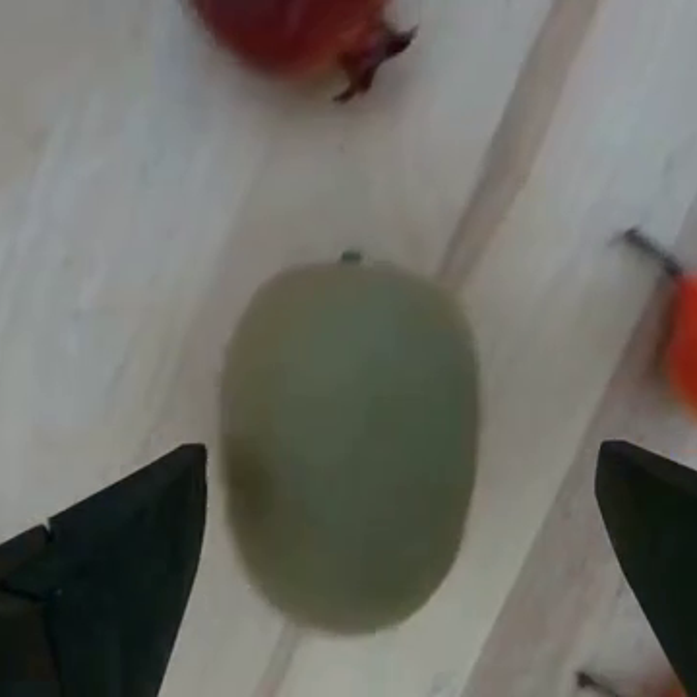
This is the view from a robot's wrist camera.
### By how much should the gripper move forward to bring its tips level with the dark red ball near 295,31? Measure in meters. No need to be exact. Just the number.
0.02

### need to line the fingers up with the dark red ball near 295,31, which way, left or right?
left

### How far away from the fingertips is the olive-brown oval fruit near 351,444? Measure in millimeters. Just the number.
16

